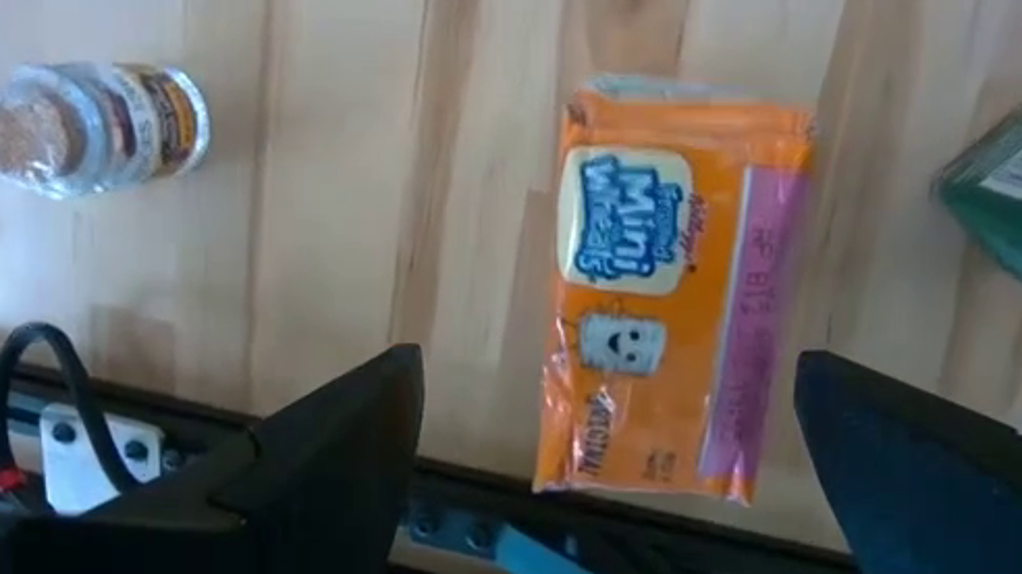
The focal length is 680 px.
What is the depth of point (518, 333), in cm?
25.1
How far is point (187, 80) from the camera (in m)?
0.240
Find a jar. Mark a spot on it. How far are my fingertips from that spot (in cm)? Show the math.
Where the fingertips would meet: at (611, 378), depth ≈ 11.0 cm
Jar: at (94, 127), depth ≈ 19.4 cm
Ahead = object depth - fingertip depth = 19.4 - 11.0 = 8.4 cm
Right of the fingertips ≈ -14.3 cm
Down from the fingertips ≈ -5.8 cm
Total distance = √(ahead² + right² + down²) = √(8.4² + (-14.3)² + (-5.8)²) = 17.6 cm
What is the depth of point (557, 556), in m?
0.232
